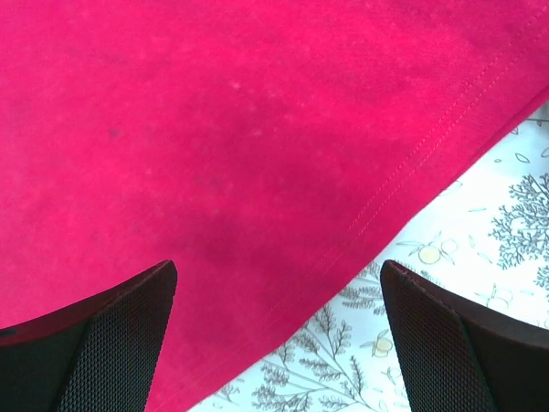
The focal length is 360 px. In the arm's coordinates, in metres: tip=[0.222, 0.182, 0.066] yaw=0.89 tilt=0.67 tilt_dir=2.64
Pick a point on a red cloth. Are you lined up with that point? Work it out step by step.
Red cloth: pixel (250, 142)
Where the gripper would land if lowered straight down: (291, 238)
Offset right in the picture ≈ -0.022 m
Offset up in the picture ≈ 0.052 m
Picture right, in the arm's axes = (cos(yaw), sin(yaw)) = (cos(0.89), sin(0.89)) = (0.629, 0.777)
Picture up, in the arm's axes = (-sin(yaw), cos(yaw)) = (-0.777, 0.629)
Move = offset right × picture right + offset up × picture up = -0.022 × (0.629, 0.777) + 0.052 × (-0.777, 0.629) = (-0.054, 0.016) m
New position = tip + move = (0.222, 0.182) + (-0.054, 0.016) = (0.168, 0.198) m
Length of the move = √((-0.054)² + 0.016²) = 0.056 m
Lined up (within 0.02 m)? 0.056 ≥ 0.02, so no
